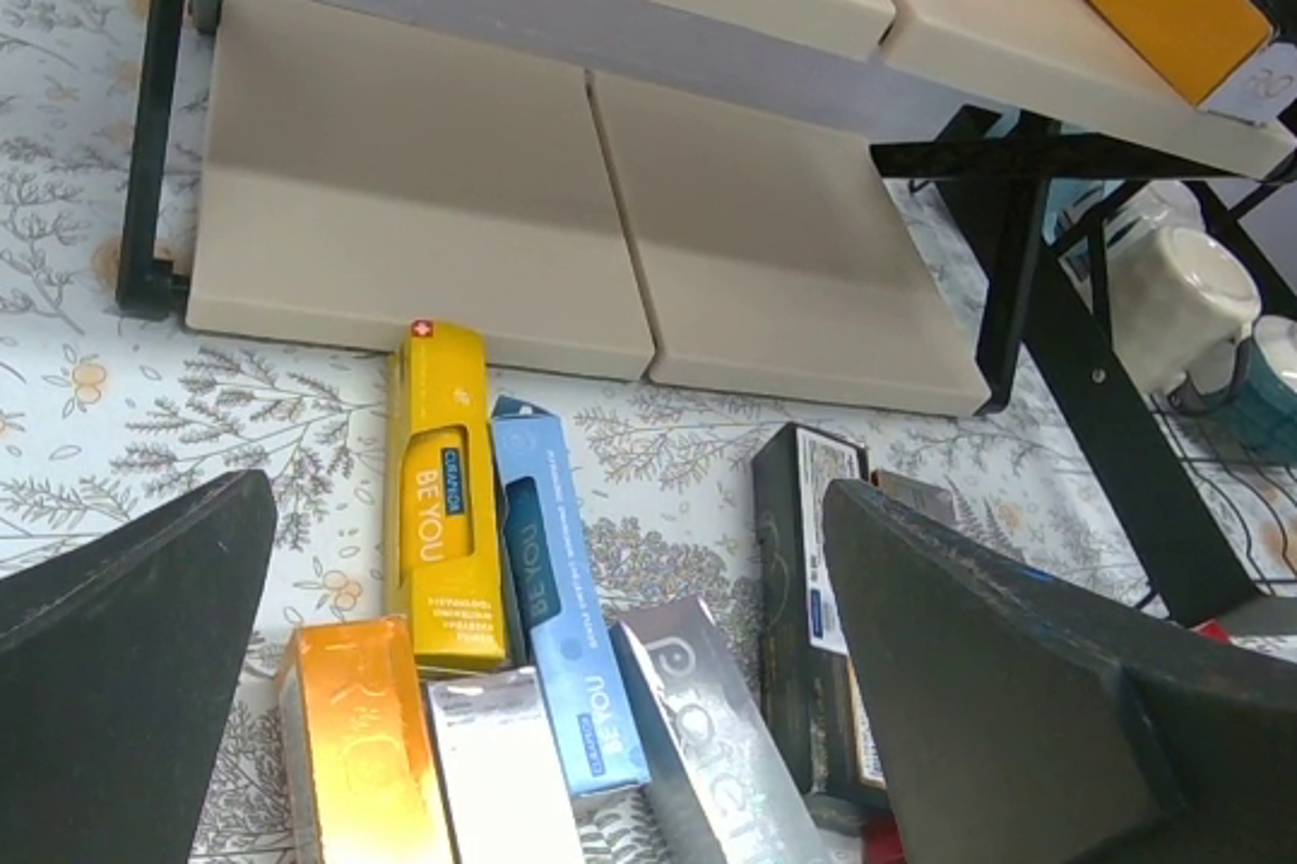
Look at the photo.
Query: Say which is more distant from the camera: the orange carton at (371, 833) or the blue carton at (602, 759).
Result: That would be the blue carton.
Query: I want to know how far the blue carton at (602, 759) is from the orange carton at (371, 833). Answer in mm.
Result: Roughly 90 mm.
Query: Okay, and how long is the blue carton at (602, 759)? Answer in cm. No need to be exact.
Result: Somewhere around 17 cm.
